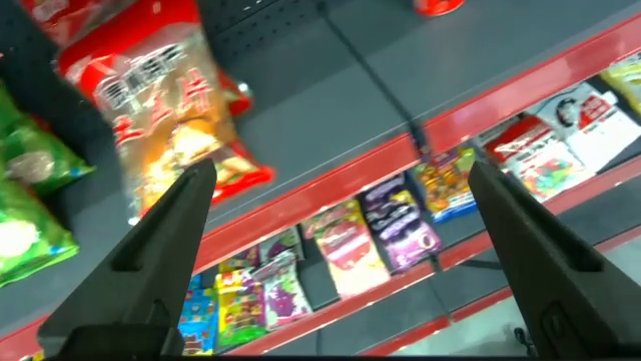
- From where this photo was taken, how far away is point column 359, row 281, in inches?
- 27.4 inches
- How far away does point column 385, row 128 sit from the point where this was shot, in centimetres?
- 35.7 centimetres
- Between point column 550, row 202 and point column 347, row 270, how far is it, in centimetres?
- 43.7 centimetres
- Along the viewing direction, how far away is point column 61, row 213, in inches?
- 19.1 inches
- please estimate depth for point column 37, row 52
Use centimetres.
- 45.8 centimetres
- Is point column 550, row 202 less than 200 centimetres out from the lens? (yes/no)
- yes
